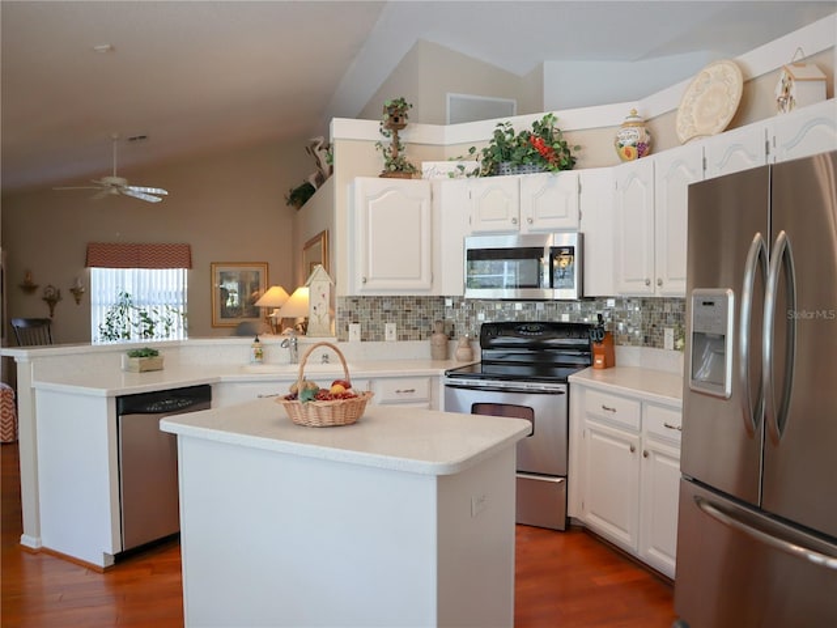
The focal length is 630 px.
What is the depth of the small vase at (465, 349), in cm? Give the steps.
Edge pixels: (464, 335), (464, 362)
Real size ≈ 18.3 cm
Size in the image = 362 - 335 = 27 px
Depth = focal length · real size / size in the image = 630 · 18.3 / 27 = 427.0 cm
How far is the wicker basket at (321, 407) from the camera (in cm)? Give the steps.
Edge pixels: (280, 398), (372, 398)
Real size ≈ 29.6 cm
Size in the image = 372 - 280 = 92 px
Depth = focal length · real size / size in the image = 630 · 29.6 / 92 = 202.7 cm
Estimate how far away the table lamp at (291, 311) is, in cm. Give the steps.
Edge pixels: (301, 286), (301, 332)
Real size ≈ 35.7 cm
Size in the image = 332 - 286 = 46 px
Depth = focal length · real size / size in the image = 630 · 35.7 / 46 = 488.9 cm
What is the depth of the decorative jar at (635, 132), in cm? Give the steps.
Edge pixels: (632, 108), (632, 161)
Real size ≈ 29.2 cm
Size in the image = 161 - 108 = 53 px
Depth = focal length · real size / size in the image = 630 · 29.2 / 53 = 347.1 cm
